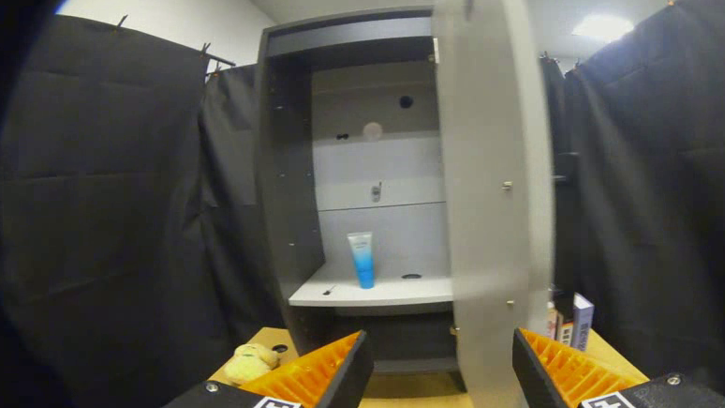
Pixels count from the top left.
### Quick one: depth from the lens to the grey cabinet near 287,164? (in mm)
668 mm

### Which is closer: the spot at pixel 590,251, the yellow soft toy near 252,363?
the yellow soft toy near 252,363

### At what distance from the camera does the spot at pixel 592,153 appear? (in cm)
90.4 cm

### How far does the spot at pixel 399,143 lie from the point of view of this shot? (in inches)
30.6 in

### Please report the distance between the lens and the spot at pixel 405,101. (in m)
0.769 m

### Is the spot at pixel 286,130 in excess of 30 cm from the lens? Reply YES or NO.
YES

